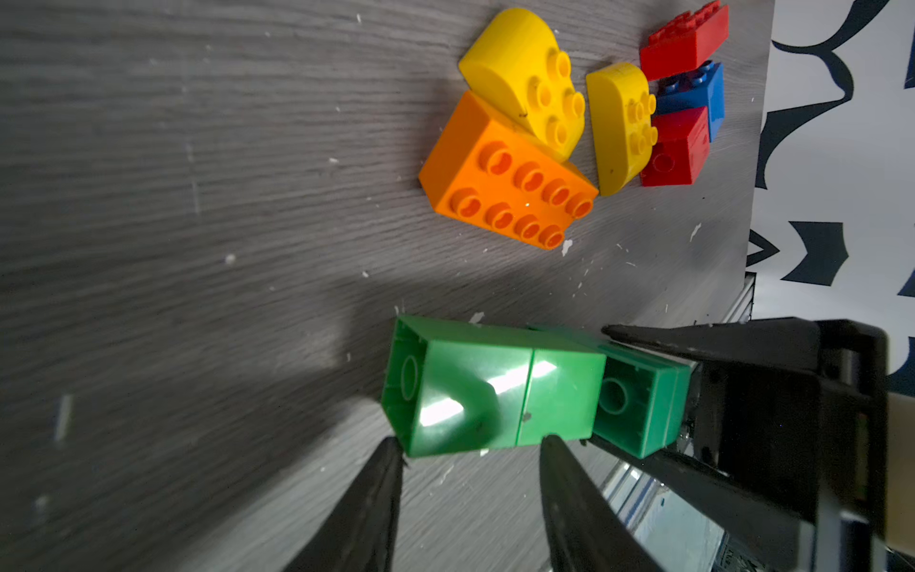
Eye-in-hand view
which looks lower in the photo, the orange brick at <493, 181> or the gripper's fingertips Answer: The gripper's fingertips.
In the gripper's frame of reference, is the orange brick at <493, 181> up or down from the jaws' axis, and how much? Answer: Up by 6.7 cm.
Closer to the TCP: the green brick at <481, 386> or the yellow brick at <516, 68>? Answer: The green brick.
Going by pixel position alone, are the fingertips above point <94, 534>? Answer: Yes.
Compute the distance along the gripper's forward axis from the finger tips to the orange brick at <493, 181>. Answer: 4.1 cm.
